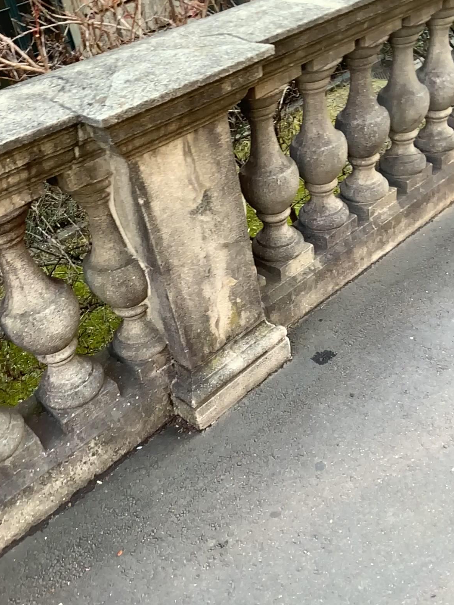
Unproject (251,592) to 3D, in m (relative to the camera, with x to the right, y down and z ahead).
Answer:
(0.06, 0.69, 1.50)

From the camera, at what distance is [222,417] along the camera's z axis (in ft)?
6.38

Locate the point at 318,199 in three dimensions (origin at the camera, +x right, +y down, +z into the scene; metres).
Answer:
(0.33, -0.37, 2.18)

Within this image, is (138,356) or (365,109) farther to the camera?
(365,109)

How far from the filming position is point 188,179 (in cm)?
158

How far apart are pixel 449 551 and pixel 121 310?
1043 mm

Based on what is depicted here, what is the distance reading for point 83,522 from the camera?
5.64 feet

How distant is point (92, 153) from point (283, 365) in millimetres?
1020

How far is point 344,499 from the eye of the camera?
1662 millimetres

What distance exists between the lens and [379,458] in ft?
5.74

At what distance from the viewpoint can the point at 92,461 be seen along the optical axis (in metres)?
1.79

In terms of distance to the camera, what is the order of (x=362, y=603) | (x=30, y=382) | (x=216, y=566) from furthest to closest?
(x=30, y=382)
(x=216, y=566)
(x=362, y=603)

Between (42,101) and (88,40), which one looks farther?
(88,40)

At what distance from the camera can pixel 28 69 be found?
163 centimetres

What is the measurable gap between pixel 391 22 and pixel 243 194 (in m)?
0.75

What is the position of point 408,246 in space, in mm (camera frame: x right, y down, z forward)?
(766, -237, 2574)

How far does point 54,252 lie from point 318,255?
3.12ft

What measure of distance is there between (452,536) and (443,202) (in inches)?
62.7

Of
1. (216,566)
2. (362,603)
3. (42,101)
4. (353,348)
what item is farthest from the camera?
(353,348)

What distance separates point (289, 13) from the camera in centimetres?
170

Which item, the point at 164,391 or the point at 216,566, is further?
the point at 164,391

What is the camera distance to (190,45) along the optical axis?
1.55 m

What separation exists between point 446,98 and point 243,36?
1.31m
